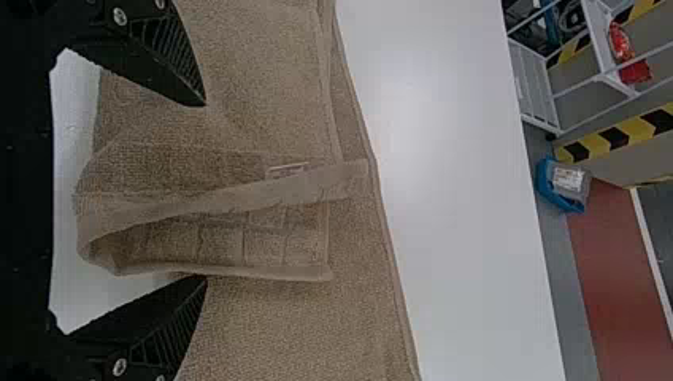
> If I'm looking through this camera, how far away is the towel seen at (262, 102) in cm?
26.3
> How far is pixel (238, 105) from where the picture was taken in cm?
25.2
> Give the depth of pixel (589, 21) relative to the camera. In cm, please.
164.8
> Which has more distance from the camera: pixel (423, 226) or pixel (575, 34)?
pixel (575, 34)
> How far from the camera would you say pixel (296, 272) is in cm?
23.8
> Which is farther out, pixel (275, 150) or pixel (600, 289)?
pixel (600, 289)
